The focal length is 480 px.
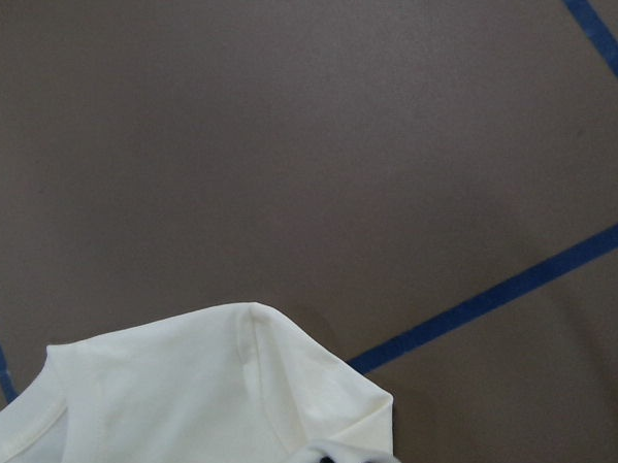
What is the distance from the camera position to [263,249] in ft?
0.892

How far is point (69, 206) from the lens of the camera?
304 mm

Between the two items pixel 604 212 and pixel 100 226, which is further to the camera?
pixel 100 226

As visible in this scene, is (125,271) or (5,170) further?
(5,170)

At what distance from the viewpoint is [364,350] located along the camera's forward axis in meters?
0.253

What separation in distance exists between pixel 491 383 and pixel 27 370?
0.903ft

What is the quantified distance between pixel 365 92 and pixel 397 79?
0.061ft

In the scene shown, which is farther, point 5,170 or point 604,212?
point 5,170

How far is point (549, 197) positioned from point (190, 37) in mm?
228

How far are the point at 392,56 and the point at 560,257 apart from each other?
13.8 cm

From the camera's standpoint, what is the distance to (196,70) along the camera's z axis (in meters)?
0.293

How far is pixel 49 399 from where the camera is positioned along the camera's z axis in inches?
11.34

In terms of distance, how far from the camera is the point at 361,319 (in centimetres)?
25.5

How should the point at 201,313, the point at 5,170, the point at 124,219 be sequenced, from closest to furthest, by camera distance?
the point at 201,313, the point at 124,219, the point at 5,170

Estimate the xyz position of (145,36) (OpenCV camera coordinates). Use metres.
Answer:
(-0.104, -0.125, 0.304)

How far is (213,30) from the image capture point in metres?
0.293

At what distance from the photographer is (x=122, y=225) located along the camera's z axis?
0.294m

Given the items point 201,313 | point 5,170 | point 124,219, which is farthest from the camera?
point 5,170

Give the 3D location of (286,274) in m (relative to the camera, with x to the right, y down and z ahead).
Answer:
(-0.013, 0.024, 0.267)

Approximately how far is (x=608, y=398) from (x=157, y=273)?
246 millimetres

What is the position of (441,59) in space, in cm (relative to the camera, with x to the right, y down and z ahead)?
(7.2, -9.4, 25.9)

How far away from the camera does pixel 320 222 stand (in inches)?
10.47
